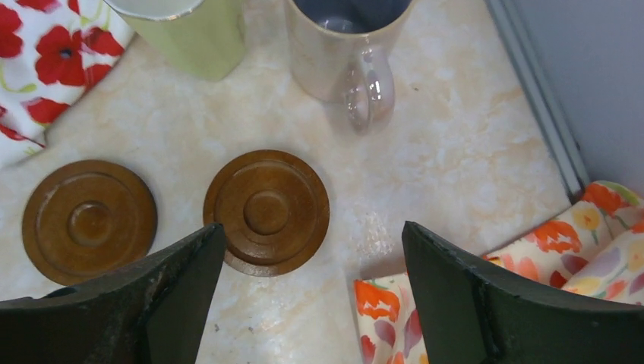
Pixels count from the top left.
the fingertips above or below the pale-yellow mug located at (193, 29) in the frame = Below.
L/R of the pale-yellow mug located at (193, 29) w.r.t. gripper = Left.
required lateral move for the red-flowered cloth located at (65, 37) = Left.
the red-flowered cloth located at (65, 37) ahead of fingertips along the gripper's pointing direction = 20.9 cm.
